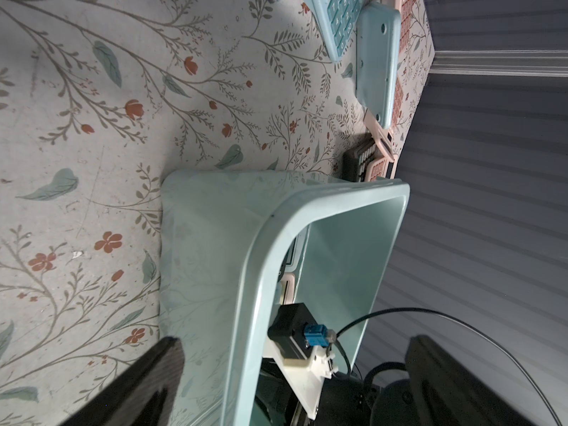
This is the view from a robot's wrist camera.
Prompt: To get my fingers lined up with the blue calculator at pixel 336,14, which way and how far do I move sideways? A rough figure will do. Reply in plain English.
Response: I need to move sideways to line up with the blue calculator at pixel 336,14, and the move is 5 cm to the right.

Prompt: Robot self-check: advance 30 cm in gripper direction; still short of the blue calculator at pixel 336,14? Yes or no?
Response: No.

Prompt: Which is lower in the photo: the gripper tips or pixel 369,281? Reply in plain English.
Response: In the photo, the gripper tips appear lower than pixel 369,281.

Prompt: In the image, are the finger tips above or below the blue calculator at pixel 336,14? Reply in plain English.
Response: The finger tips appear below the blue calculator at pixel 336,14 in the image.

